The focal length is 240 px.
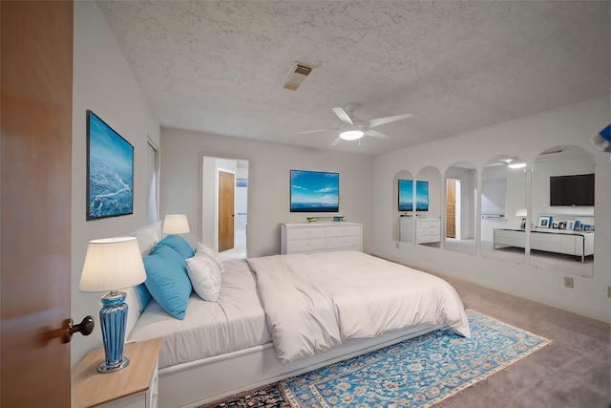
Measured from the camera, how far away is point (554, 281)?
2969 mm

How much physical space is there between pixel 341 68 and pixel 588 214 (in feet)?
11.5

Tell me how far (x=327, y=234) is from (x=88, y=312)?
399cm

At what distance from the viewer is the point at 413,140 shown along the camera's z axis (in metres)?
4.54

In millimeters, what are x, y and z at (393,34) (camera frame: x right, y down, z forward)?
(630, -1206, 1708)

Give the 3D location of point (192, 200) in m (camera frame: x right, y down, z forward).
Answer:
(-2.00, -0.07, 4.24)

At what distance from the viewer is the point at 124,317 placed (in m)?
1.15

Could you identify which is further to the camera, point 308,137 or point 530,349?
point 308,137

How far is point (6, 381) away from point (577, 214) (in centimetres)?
499

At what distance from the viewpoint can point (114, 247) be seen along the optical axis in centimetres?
108

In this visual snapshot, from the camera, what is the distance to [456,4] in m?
1.44

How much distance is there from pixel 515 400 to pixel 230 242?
5.88 metres

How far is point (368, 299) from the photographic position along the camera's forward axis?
1938mm

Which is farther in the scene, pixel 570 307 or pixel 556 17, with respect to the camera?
pixel 570 307

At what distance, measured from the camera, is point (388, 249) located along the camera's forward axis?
553 centimetres

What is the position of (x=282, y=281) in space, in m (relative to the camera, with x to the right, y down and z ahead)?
(-0.21, 0.70, 2.17)

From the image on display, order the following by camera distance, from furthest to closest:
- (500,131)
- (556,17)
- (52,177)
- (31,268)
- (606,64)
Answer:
1. (500,131)
2. (606,64)
3. (556,17)
4. (52,177)
5. (31,268)

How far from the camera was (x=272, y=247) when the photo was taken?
16.0ft

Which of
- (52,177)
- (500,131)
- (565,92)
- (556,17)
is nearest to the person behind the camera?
(52,177)

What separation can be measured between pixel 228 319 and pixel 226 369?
309 mm

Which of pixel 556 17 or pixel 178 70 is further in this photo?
pixel 178 70

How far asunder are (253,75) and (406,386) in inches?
112

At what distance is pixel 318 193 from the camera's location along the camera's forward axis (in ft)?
17.6
